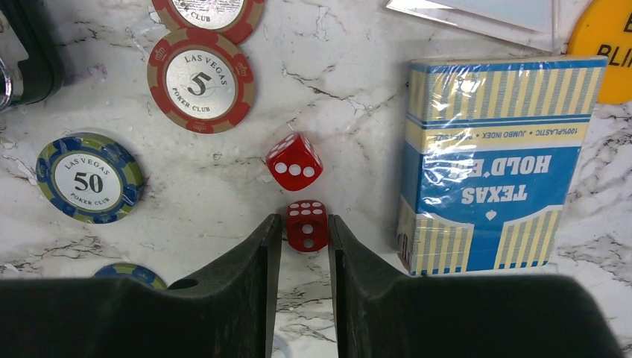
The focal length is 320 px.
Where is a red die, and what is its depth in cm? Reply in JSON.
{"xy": [293, 159], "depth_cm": 12.4}
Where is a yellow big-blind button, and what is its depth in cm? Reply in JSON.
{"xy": [602, 33], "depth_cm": 12.5}
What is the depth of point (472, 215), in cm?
13.3
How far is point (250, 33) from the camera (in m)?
0.119
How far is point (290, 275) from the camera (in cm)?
16.7
